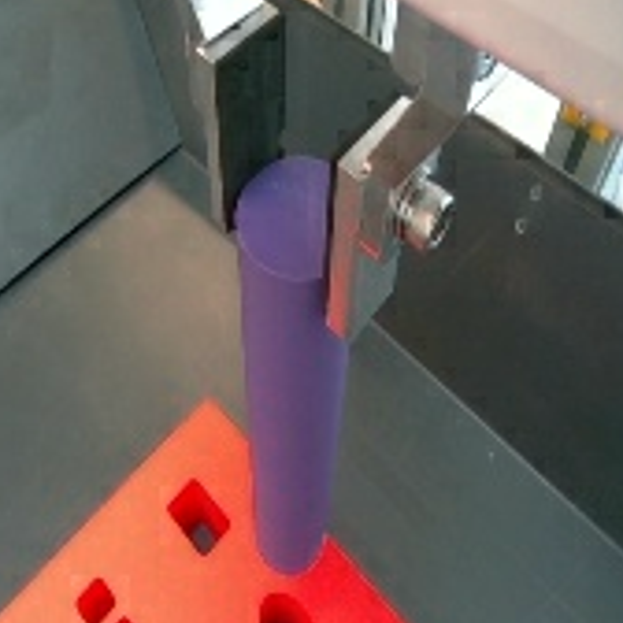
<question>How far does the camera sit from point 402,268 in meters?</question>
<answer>~0.434 metres.</answer>
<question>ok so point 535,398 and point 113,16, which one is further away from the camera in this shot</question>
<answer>Point 113,16.</answer>
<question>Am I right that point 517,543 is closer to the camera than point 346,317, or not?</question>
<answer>Nope.</answer>
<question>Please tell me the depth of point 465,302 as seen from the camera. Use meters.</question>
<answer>~0.408 metres.</answer>
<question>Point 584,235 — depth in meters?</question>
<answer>~0.327 metres.</answer>
